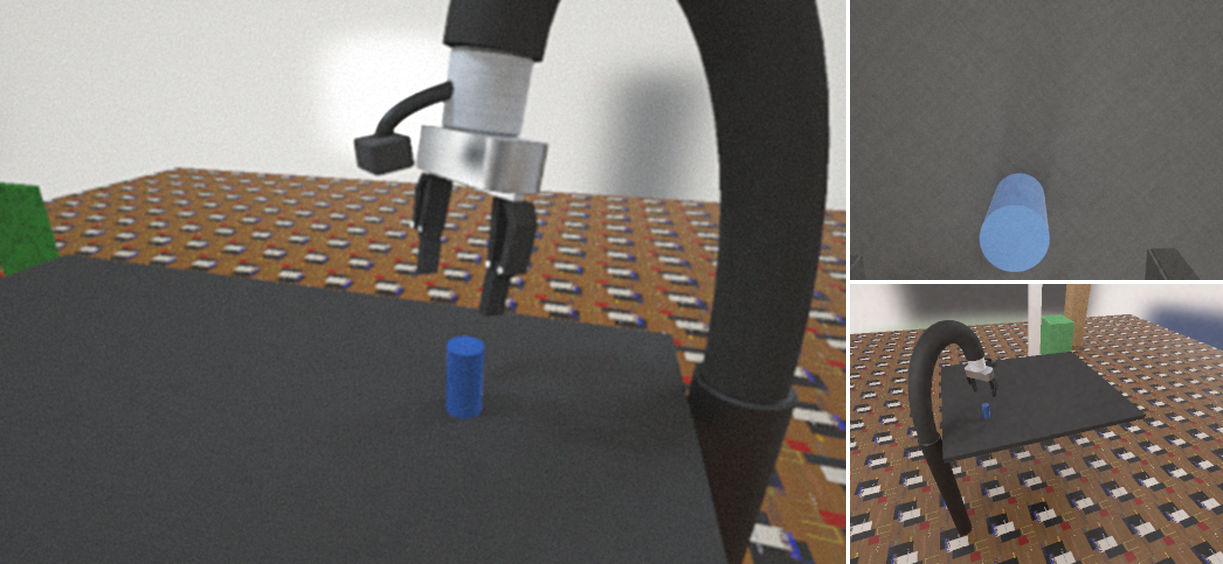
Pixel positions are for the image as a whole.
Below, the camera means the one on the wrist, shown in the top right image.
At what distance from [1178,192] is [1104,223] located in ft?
0.181

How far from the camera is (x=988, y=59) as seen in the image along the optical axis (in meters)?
0.230

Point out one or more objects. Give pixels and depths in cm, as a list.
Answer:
- cylinder [1016,224]: 17.3 cm

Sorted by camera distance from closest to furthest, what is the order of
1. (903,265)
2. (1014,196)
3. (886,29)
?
1. (1014,196)
2. (886,29)
3. (903,265)

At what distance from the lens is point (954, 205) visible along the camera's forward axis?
243 millimetres

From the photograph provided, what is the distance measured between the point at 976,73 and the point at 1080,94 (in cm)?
7.0

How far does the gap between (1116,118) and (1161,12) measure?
7.4cm

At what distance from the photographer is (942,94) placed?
23.3 cm

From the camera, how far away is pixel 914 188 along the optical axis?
0.790ft

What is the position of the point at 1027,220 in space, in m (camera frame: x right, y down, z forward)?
(-0.004, 0.039, 0.173)

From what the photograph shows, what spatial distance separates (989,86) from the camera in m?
0.233

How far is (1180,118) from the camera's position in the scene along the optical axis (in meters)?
0.237

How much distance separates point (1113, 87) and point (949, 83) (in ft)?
0.357

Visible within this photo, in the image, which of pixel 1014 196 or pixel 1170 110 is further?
pixel 1170 110

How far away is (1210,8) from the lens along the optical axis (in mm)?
228

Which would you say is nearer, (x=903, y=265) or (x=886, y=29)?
(x=886, y=29)

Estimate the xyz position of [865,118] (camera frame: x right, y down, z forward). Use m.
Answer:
(-0.113, -0.014, 0.234)

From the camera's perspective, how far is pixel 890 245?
0.807 feet
